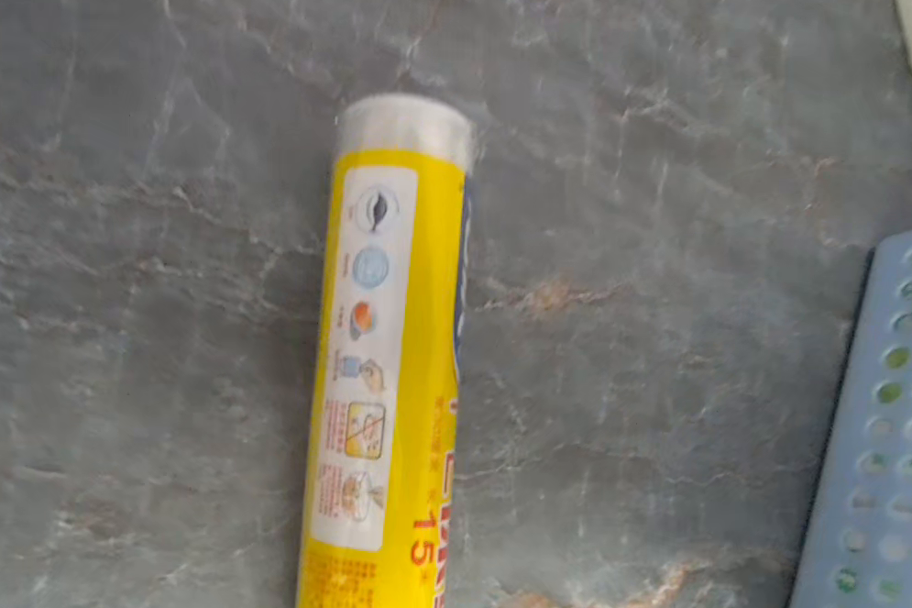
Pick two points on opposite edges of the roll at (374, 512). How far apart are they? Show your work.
True size ~ 3.7 cm
Edge pixels: (305, 507), (447, 519)
Size in pixels = sqrt((447 - 305)**2 + (519 - 507)**2) = 143 px
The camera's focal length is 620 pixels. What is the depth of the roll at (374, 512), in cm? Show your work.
Depth = focal length * true size / size in pixels = 620 * 3.7 / 143 = 16.0 cm
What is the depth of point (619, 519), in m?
0.228
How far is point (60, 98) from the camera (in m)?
0.164
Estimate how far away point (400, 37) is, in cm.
20.2
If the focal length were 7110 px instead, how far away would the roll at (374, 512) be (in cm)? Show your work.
Depth = focal length * true size / size in pixels = 7110 * 3.7 / 143 = 184.0 cm
